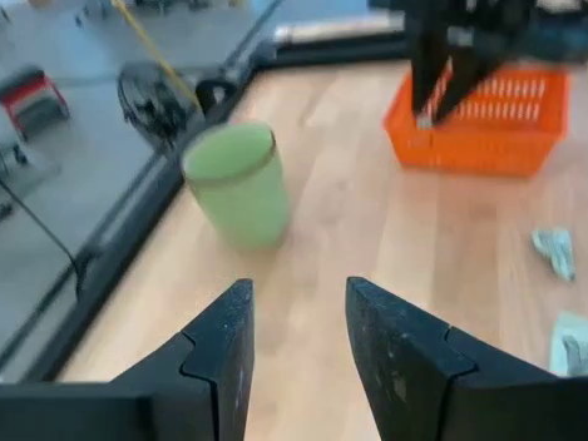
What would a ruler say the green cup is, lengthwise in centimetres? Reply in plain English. The longest visible dimension of the green cup is 11.7 centimeters.
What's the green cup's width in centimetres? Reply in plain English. Edge to edge, the green cup spans 7.6 centimeters.
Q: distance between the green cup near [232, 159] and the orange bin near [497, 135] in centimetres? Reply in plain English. Measured in 3D, the distance from the green cup near [232, 159] to the orange bin near [497, 135] is 23.4 centimeters.
